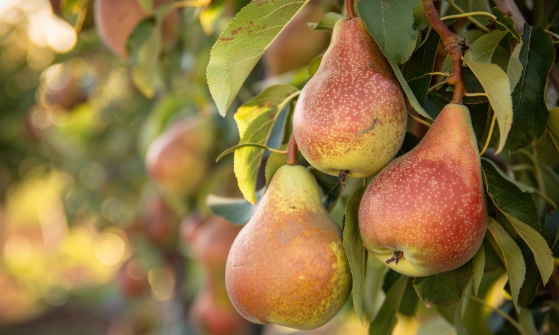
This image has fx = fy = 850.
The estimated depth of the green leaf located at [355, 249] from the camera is 0.50 meters.
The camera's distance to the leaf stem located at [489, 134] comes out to 0.47 meters.
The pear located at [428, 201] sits 0.45 meters from the camera.
